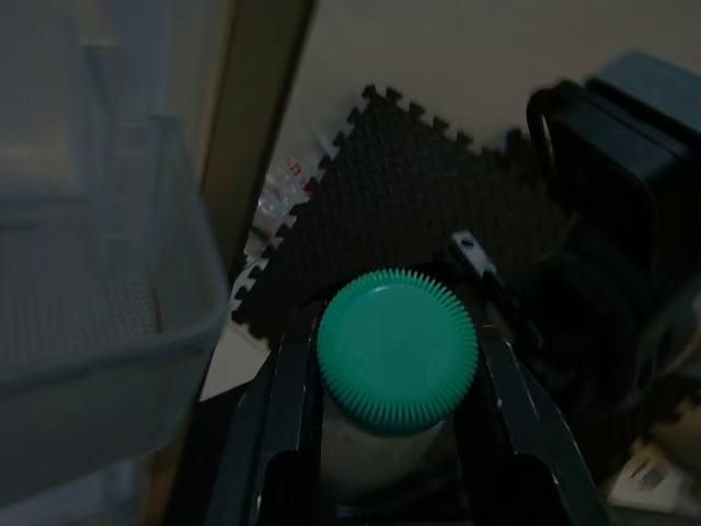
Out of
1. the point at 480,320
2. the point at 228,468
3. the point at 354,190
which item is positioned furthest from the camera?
the point at 354,190

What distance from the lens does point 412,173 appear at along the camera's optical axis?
2.740ft

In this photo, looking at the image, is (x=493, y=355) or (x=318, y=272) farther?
(x=318, y=272)

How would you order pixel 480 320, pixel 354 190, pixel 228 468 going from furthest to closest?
pixel 354 190
pixel 480 320
pixel 228 468

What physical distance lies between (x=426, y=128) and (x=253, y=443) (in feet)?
2.72

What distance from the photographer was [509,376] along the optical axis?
0.08 meters

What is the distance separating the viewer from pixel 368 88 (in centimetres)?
84.4

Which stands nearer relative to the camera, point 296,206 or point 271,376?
point 271,376

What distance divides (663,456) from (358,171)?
0.81 m

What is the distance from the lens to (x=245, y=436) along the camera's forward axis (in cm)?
7.2

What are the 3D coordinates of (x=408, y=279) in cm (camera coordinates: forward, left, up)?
(8.6, -1.0, -0.3)

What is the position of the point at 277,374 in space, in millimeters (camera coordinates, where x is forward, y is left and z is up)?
(83, 15, -21)

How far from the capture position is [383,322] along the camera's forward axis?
3.21 inches

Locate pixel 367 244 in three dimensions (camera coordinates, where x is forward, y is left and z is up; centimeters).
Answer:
(84.4, -2.4, 3.8)

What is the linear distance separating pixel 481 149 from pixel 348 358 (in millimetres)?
808

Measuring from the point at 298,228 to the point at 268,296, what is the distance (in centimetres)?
14.8

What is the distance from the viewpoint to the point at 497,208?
0.81 metres

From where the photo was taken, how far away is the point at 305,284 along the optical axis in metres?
0.86

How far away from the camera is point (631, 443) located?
81.0 centimetres

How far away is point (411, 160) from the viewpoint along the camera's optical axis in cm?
83.6

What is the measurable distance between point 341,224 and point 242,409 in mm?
782

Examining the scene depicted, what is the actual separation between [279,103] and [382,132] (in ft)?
2.25

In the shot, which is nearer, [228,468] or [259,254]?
[228,468]
